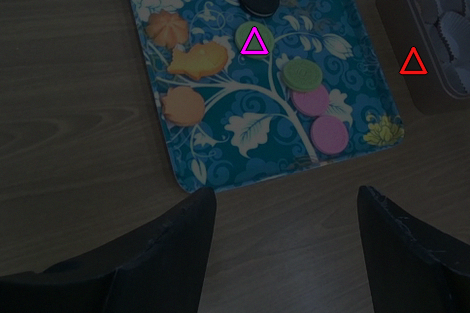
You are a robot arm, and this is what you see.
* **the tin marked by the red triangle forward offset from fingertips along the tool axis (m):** 0.31
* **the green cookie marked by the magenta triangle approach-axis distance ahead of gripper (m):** 0.28
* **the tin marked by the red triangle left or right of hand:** right
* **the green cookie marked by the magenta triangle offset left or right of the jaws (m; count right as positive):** -0.04
